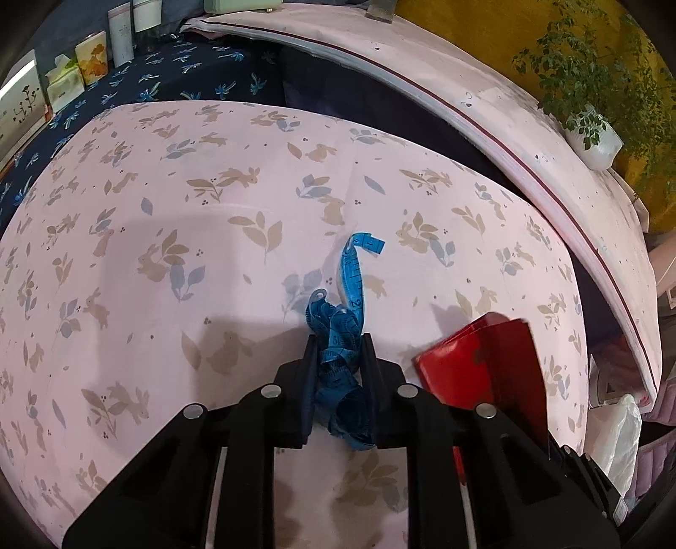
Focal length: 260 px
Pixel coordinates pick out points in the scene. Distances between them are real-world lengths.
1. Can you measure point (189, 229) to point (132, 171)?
0.100 m
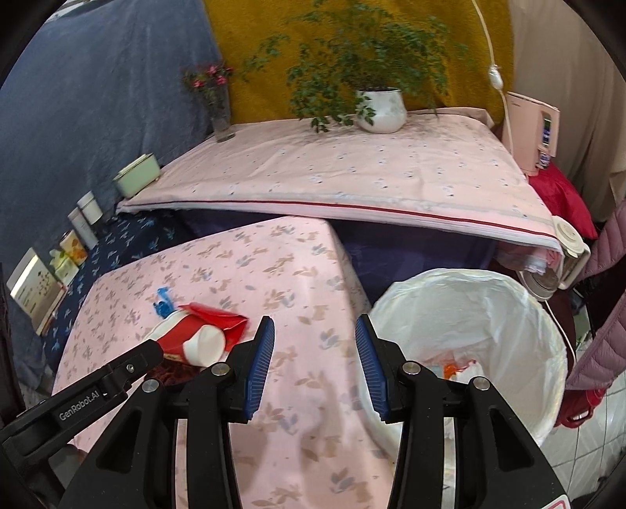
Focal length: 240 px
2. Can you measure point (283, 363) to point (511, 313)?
0.301 m
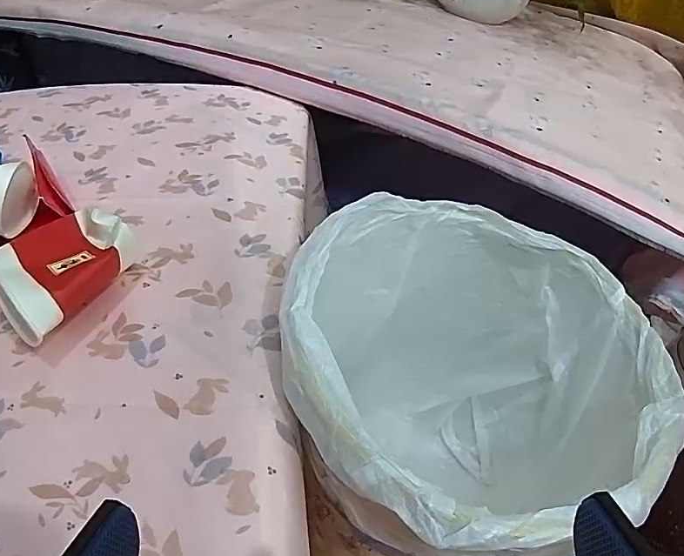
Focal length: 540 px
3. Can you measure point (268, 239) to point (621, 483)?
0.272 m
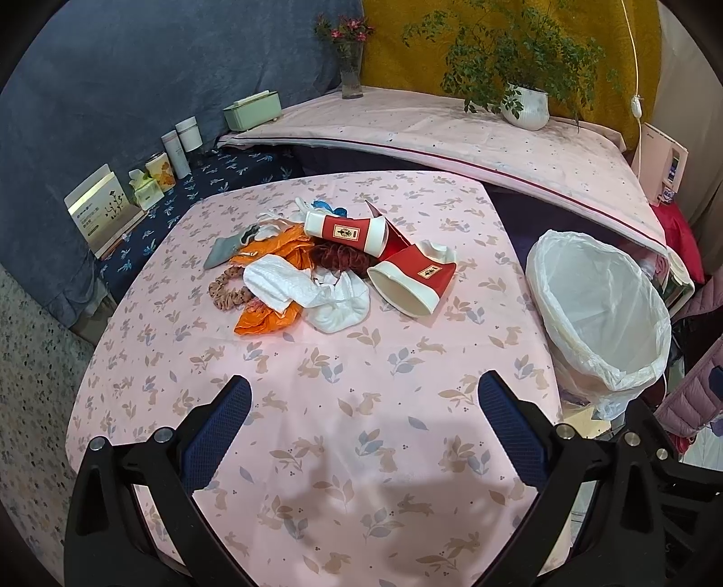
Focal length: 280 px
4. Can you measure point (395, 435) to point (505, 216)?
0.653 m
